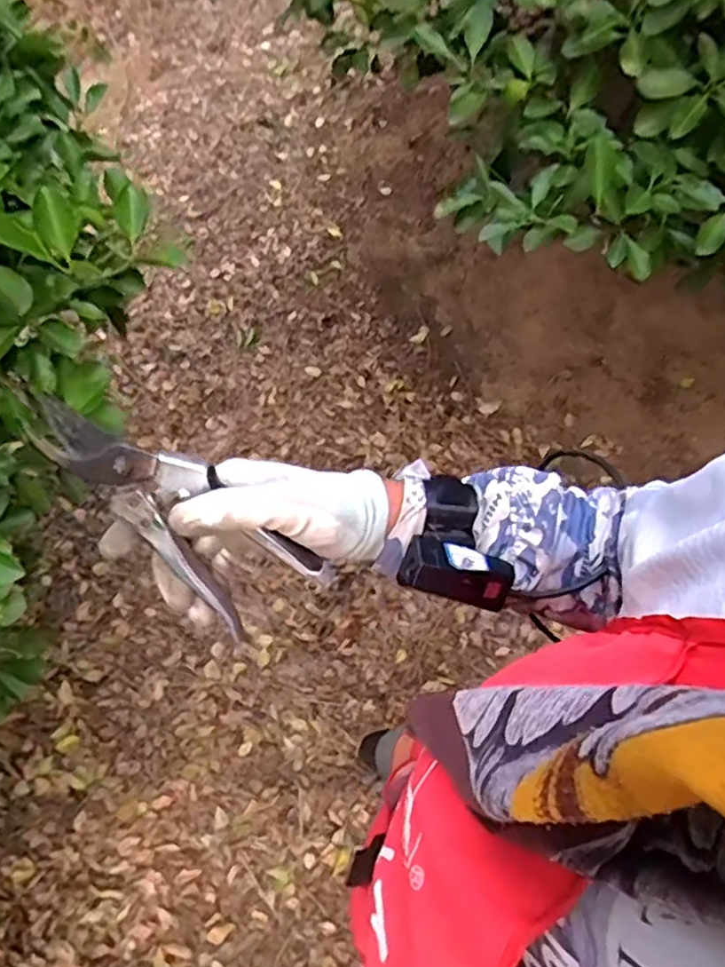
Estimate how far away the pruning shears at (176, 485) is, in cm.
40.6
